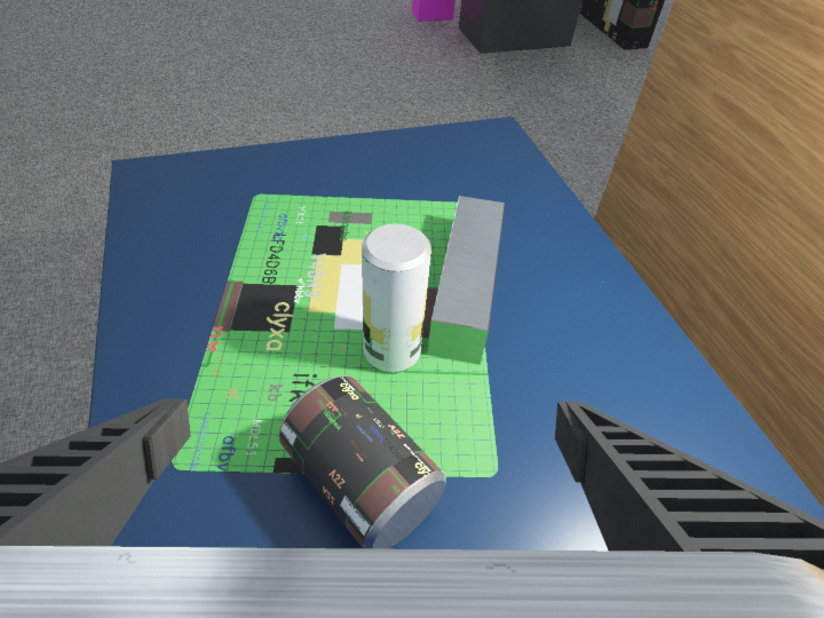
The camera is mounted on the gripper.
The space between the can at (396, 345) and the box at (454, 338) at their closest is 6 mm.
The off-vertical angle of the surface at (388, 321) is 0°.
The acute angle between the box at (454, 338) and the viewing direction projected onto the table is 7°.
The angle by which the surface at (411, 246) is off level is 0°.
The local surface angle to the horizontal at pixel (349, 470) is 33°.
